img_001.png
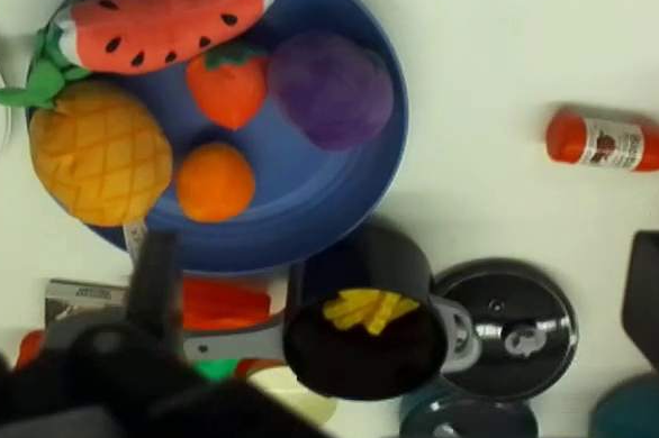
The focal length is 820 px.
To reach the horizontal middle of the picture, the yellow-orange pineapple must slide right.
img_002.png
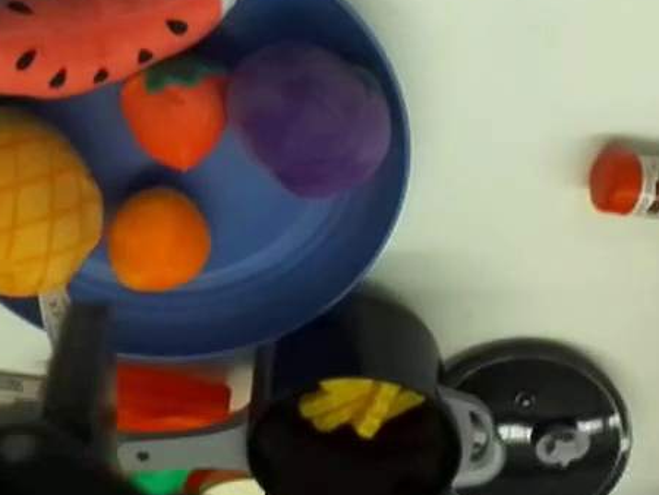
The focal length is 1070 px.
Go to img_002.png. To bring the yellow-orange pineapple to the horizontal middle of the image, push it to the right.
